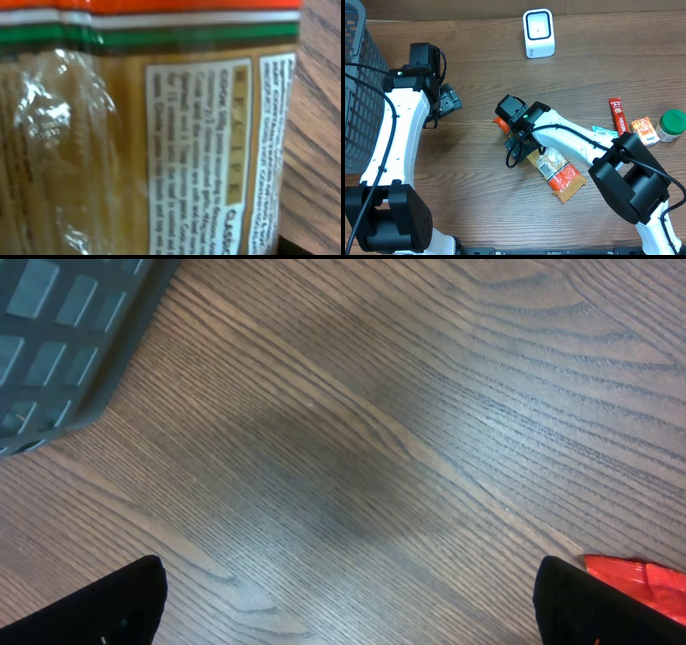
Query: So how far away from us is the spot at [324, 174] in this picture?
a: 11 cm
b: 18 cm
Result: a
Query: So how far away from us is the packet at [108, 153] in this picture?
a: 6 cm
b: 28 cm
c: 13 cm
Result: a
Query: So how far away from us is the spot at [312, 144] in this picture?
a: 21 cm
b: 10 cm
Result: b
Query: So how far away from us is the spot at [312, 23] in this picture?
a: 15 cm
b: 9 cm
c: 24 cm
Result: b
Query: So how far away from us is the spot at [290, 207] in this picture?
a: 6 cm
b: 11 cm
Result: b
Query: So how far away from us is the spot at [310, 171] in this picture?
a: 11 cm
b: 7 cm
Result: a
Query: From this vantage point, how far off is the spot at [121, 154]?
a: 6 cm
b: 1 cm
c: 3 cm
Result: a
